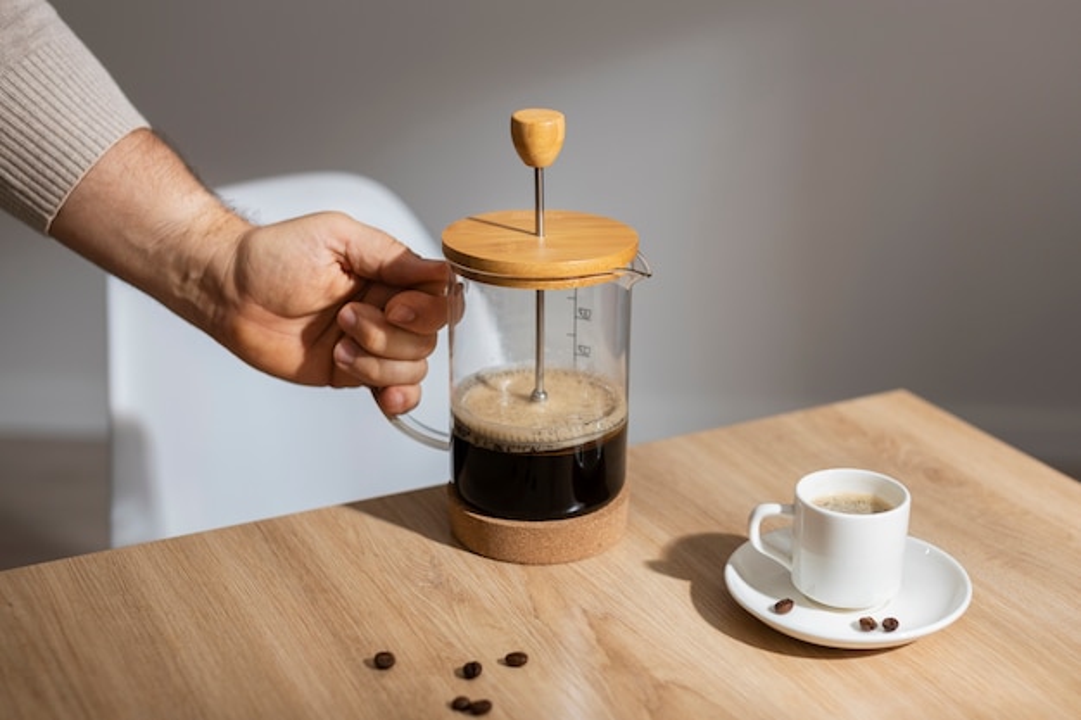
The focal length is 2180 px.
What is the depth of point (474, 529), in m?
1.216
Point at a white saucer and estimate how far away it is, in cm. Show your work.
Location: (841, 627)
Edges: (729, 591), (967, 603)
Size in pixels = sqrt((967 - 729)^2 + (603 - 591)^2) = 238 px
Actual size ≈ 12.6 cm
Distance from the camera = focal length * actual size / size in pixels = 2180 * 12.6 / 238 = 115.4 cm
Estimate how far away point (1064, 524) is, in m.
1.251
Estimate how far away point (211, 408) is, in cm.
153.2
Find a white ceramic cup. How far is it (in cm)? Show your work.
Location: (841, 539)
Edges: (752, 513), (903, 556)
Size in pixels = sqrt((903 - 752)^2 + (556 - 513)^2) = 157 px
Actual size ≈ 8.2 cm
Distance from the camera = focal length * actual size / size in pixels = 2180 * 8.2 / 157 = 113.9 cm
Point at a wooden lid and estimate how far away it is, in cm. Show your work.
Location: (539, 254)
Edges: (442, 247), (636, 249)
Size in pixels = sqrt((636 - 442)^2 + (249 - 247)^2) = 194 px
Actual size ≈ 10.3 cm
Distance from the camera = focal length * actual size / size in pixels = 2180 * 10.3 / 194 = 115.7 cm
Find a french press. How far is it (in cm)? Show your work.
Location: (537, 372)
Edges: (534, 562), (544, 109)
Size in pixels = sqrt((544 - 534)^2 + (562 - 109)^2) = 453 px
Actual size ≈ 25.0 cm
Distance from the camera = focal length * actual size / size in pixels = 2180 * 25.0 / 453 = 120.3 cm
